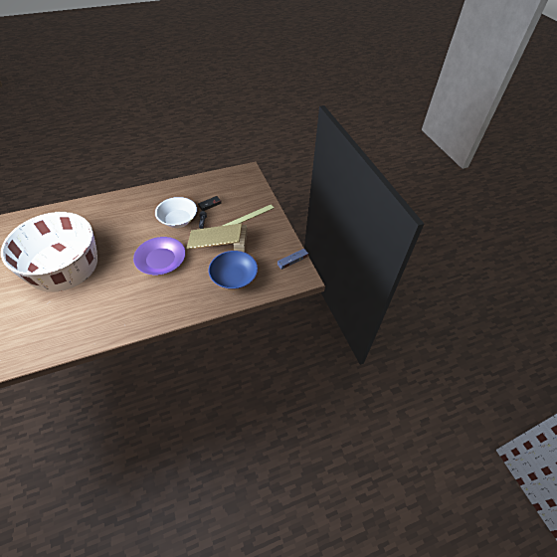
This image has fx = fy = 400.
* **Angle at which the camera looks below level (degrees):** 52°
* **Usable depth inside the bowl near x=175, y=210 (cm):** 3.3 cm
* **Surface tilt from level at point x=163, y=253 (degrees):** 1°
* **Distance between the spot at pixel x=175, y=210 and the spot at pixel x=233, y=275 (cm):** 35.0 cm
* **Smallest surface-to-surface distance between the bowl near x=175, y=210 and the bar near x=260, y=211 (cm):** 9.0 cm
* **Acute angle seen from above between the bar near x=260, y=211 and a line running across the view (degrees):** 34°
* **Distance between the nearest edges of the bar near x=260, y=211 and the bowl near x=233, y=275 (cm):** 12.6 cm
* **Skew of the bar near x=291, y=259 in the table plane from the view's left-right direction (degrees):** 33°
